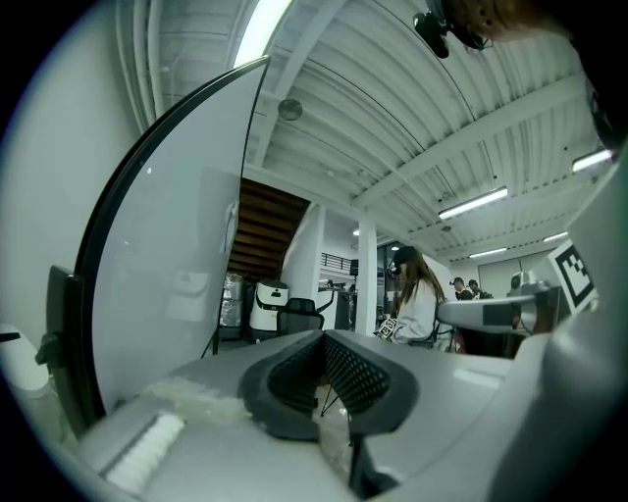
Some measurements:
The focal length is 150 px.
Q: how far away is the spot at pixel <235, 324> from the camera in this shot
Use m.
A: 2.04
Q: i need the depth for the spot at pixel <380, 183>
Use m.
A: 2.03
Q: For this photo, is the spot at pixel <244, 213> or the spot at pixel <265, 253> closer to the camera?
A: spot at pixel <244, 213>
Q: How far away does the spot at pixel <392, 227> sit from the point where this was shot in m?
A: 2.97
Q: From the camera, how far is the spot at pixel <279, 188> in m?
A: 2.08
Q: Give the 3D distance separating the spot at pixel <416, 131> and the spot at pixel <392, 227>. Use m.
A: 2.04
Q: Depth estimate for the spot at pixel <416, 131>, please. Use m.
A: 1.19
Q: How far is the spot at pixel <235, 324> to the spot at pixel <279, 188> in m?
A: 2.21
